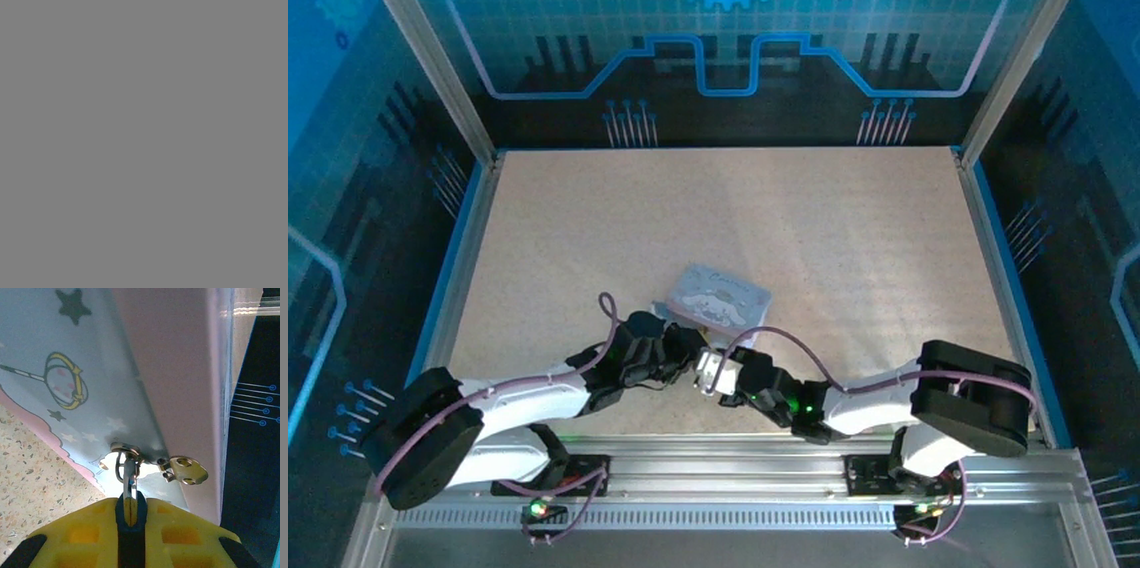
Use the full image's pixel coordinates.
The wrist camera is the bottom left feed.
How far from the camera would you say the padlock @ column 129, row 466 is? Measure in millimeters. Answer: 90mm
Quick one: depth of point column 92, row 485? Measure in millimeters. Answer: 188mm
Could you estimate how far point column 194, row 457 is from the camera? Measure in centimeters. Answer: 8.3cm
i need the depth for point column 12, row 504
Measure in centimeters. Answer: 12.6cm
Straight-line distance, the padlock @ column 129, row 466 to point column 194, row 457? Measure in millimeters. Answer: 25mm
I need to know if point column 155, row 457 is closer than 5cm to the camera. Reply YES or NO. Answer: NO
